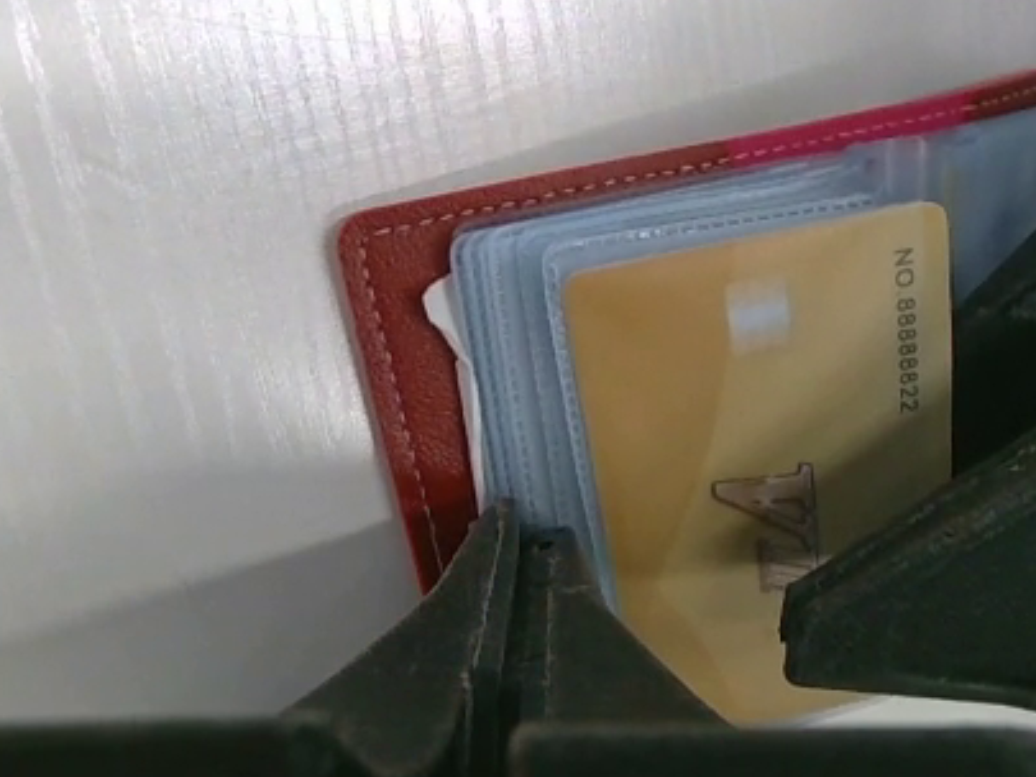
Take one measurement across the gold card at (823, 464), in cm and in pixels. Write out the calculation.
Real span ≈ 5.2 cm
Opposite edges: (602, 506), (949, 441)
Span in pixels = √((949 − 602)² + (506 − 441)²) = 353 px
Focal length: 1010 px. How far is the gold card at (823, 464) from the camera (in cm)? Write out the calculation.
Depth = focal length × real span ÷ span in pixels = 1010 × 5.2 ÷ 353 = 14.9 cm
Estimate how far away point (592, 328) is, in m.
0.134
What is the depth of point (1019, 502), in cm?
11.7
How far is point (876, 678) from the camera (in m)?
0.129
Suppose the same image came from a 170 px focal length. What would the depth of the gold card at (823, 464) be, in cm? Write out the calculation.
Depth = focal length × real span ÷ span in pixels = 170 × 5.2 ÷ 353 = 2.5 cm
